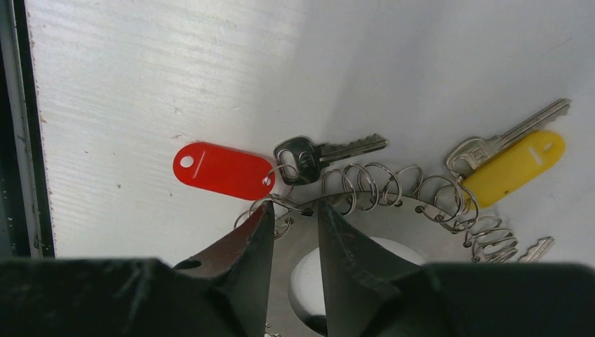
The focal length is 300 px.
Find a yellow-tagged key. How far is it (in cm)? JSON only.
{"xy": [523, 161], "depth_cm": 13.5}
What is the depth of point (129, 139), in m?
0.151
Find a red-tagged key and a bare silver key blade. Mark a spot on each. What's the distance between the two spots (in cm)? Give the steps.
Red-tagged key: pixel (217, 168), depth ~ 15.2 cm
Bare silver key blade: pixel (333, 152), depth ~ 14.3 cm
Offset in the image plane ~ 5.8 cm
Depth offset = 15.2 - 14.3 = 0.9 cm
Distance = sqrt(offset in the image plane**2 + depth offset**2) = sqrt(5.8**2 + 0.9**2) = 5.9 cm
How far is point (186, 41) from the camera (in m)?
0.127
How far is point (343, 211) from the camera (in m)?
0.157
